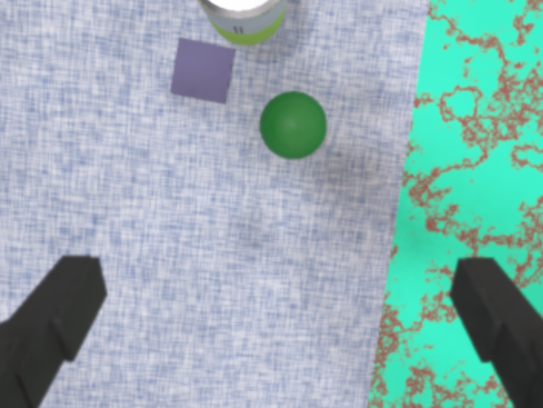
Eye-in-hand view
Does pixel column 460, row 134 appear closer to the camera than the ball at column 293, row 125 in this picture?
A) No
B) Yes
A
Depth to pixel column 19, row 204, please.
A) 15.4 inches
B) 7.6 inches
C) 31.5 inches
A
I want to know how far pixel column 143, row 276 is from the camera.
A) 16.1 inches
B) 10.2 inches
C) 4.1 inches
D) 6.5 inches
A
